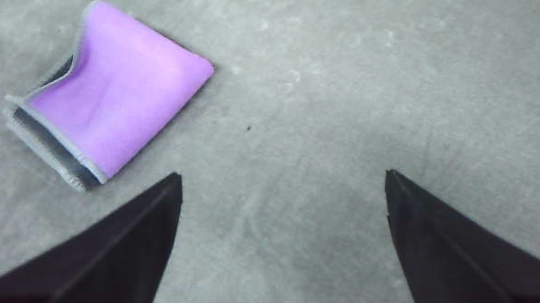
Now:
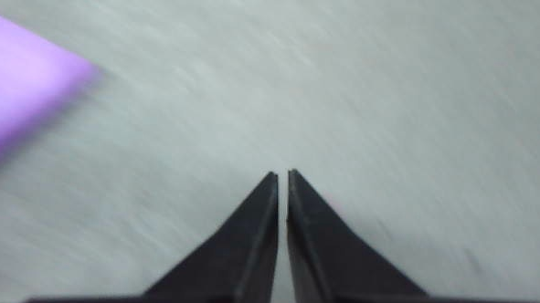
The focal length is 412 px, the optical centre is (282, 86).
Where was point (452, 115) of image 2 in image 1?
out of view
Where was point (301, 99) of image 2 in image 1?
[418, 109]
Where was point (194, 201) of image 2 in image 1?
[306, 215]
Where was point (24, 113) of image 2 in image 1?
[153, 115]
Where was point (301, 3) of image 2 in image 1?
out of view
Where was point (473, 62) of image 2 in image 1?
out of view
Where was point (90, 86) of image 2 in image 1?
[207, 82]
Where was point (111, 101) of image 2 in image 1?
[226, 100]
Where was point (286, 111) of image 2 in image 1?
[400, 124]
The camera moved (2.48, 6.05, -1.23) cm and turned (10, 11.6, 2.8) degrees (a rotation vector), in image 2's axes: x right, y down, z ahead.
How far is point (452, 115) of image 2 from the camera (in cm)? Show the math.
Match in image 1: out of view, so can't triangulate
Depth by eye: about 33.0 cm
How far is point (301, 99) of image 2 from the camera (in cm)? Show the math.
Match in image 1: (418, 109)
Lens distortion: small
With the camera's turn undone = (418, 109) rotated by (-10, -11.6, -2.8) degrees = (335, 175)
Shift in y = 175 - 99 = 76 px
Pixels from centre = 175 - 86 = 89 px
Depth = (focal length * move down - pixels from centre * move ahead) / shift = (412 * 6.05 - 89 * (-1.23)) / 76 = (2492.6 - (-109.47)) / 76 = 2602.07 / 76 = 34.2 cm
